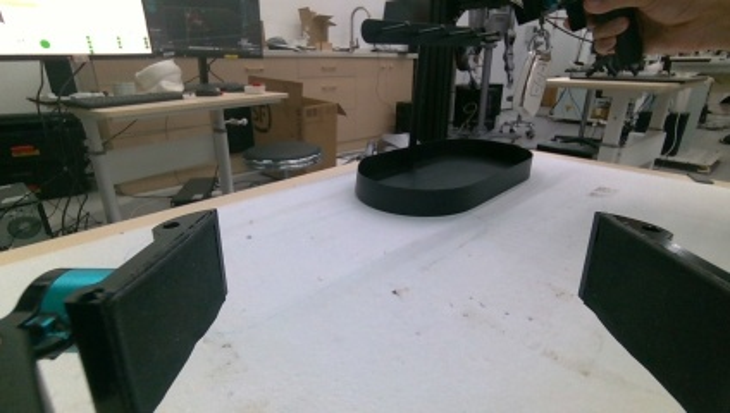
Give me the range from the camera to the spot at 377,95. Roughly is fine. 339 centimetres
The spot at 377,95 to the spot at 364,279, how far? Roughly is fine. 329 centimetres
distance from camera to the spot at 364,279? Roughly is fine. 28 centimetres
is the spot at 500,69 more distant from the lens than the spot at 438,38 yes
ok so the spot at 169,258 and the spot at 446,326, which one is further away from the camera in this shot the spot at 446,326
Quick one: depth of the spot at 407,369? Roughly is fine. 20 centimetres
